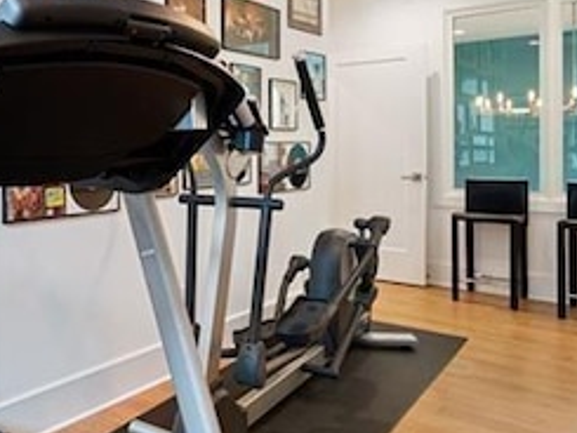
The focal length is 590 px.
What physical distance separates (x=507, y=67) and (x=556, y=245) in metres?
1.51

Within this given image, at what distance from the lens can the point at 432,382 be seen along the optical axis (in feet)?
11.3

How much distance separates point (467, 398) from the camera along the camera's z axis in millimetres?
3279

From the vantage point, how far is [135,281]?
2978mm

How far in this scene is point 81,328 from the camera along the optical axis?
2666 mm

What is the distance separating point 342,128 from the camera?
19.3 ft

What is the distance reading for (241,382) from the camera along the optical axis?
2685mm

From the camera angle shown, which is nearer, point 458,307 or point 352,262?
point 352,262

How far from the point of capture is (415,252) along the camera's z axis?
5671 millimetres

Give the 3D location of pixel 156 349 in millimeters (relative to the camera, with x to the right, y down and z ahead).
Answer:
(-722, 694, 3117)

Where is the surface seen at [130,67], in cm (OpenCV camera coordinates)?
(-24, -23, 86)

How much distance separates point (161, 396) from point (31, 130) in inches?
93.4

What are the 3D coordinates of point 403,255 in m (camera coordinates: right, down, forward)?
(0.89, 0.29, 5.72)

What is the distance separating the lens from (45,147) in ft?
2.87

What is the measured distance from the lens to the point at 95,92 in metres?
0.83

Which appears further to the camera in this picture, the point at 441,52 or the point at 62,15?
the point at 441,52

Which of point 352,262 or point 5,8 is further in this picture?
point 352,262

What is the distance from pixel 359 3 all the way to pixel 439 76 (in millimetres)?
1026

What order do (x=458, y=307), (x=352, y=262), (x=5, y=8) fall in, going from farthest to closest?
(x=458, y=307)
(x=352, y=262)
(x=5, y=8)

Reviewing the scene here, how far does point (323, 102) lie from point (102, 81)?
4.15 meters

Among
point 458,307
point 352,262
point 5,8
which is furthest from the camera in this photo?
point 458,307

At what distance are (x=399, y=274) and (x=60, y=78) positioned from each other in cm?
514

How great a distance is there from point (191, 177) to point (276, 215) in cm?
168
